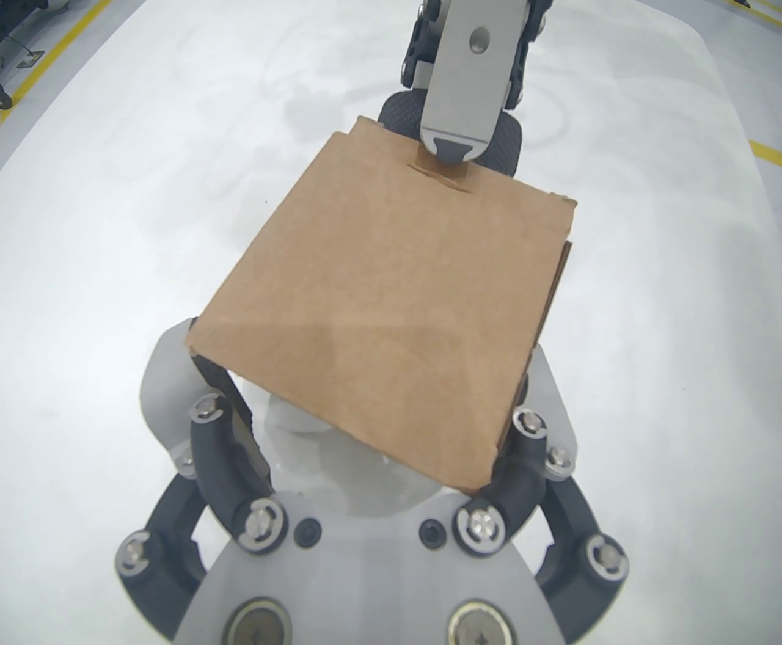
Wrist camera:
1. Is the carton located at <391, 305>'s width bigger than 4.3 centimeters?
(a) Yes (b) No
a
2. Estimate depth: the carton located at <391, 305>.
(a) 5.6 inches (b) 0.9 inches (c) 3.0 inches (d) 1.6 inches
c
